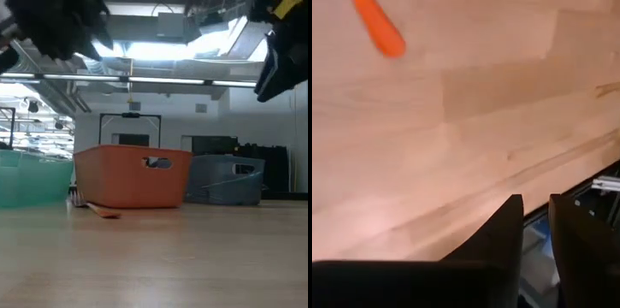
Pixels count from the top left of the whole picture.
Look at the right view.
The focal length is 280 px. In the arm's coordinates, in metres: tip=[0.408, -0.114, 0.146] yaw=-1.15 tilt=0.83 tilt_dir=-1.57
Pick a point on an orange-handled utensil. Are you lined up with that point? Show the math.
Orange-handled utensil: pixel (379, 28)
Spot straight below the gripper: (376, 95)
Error right in the image ≈ 0.013 m
Error up in the image ≈ 0.041 m
Image right, in the arm's axes = (cos(yaw), sin(yaw)) = (cos(-1.15), sin(-1.15)) = (0.408, -0.913)
Image up, in the arm's axes = (-sin(yaw), cos(yaw)) = (0.913, 0.408)
Move = error right * image right + error up * image up = 0.013 * (0.408, -0.913) + 0.041 * (0.913, 0.408) = (0.043, 0.005) m
New position = tip + move = (0.408, -0.114) + (0.043, 0.005) = (0.451, -0.109) m
Distance to move = sqrt(0.043^2 + 0.005^2) = 0.043 m
Lined up (within 0.02 m)? 0.043 >= 0.02, so no
